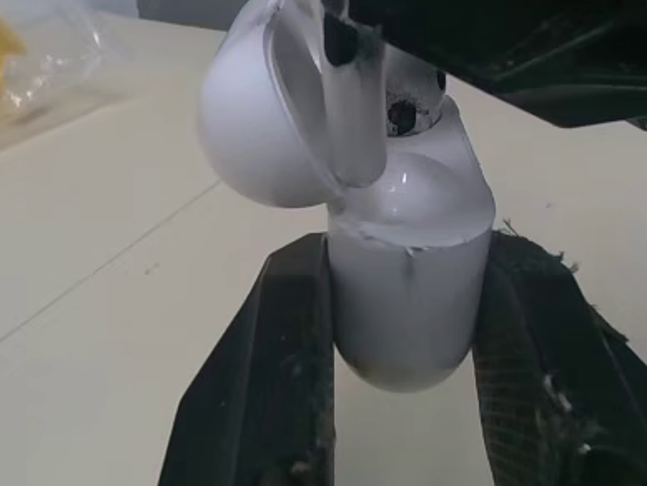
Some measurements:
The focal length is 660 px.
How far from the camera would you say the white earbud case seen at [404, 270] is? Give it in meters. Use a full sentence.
The white earbud case seen at [404, 270] is at a depth of 0.074 m.
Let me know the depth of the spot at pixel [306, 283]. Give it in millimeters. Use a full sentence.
In camera coordinates, the spot at pixel [306, 283] has a depth of 77 mm.
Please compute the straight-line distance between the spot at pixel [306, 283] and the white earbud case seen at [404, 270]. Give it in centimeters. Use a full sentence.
The white earbud case seen at [404, 270] lies at a distance from the spot at pixel [306, 283] of about 1.2 cm.
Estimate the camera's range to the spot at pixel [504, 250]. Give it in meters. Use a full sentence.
Seen from the camera, the spot at pixel [504, 250] lies at a depth of 0.082 m.
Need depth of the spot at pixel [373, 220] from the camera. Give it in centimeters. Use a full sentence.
Looking through the camera, the spot at pixel [373, 220] is about 7.4 cm away.
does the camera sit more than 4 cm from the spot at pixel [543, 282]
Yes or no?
Yes
